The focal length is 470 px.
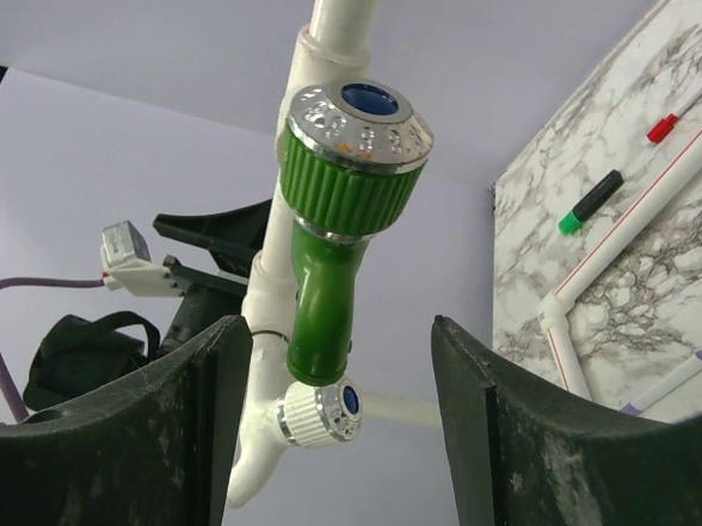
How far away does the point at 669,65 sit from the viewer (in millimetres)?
529

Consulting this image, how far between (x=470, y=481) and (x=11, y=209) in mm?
855

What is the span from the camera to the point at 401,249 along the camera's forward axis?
0.877 m

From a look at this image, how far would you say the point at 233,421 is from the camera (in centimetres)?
12.7

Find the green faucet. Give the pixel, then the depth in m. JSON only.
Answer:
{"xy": [337, 217], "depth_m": 0.119}

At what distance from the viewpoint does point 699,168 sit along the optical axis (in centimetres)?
44.1

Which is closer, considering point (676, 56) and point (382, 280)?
point (676, 56)

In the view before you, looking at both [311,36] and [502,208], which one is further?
[502,208]

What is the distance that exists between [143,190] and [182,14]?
0.286 metres

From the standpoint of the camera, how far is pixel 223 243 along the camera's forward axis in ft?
1.123

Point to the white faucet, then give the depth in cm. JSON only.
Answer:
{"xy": [305, 415], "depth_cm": 23.0}

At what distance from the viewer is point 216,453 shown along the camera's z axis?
0.368ft

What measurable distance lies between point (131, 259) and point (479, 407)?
35.5 cm

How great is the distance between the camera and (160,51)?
761mm

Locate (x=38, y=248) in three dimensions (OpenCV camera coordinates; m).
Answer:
(-0.481, -0.022, 0.720)

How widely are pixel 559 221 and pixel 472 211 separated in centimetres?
28.9

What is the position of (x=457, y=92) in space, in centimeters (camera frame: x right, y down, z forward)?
(17.4, -27.8, 76.2)

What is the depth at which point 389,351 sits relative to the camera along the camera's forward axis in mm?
795

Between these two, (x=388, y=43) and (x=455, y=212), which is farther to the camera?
(x=455, y=212)
